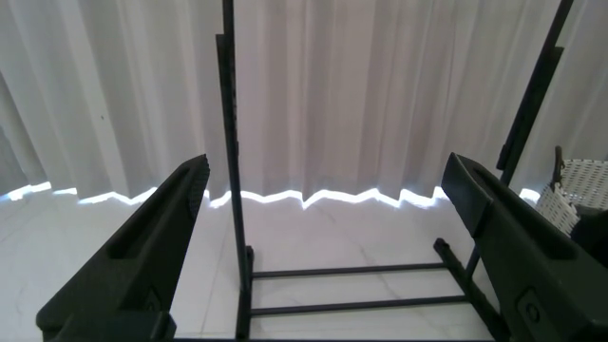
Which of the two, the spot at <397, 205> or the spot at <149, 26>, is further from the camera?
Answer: the spot at <397, 205>
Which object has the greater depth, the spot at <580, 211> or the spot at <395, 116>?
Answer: the spot at <395, 116>
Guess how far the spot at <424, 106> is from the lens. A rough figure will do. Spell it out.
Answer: four feet
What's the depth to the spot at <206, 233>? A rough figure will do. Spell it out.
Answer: four feet
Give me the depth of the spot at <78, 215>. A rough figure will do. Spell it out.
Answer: four feet
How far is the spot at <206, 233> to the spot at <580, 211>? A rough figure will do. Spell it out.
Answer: four feet
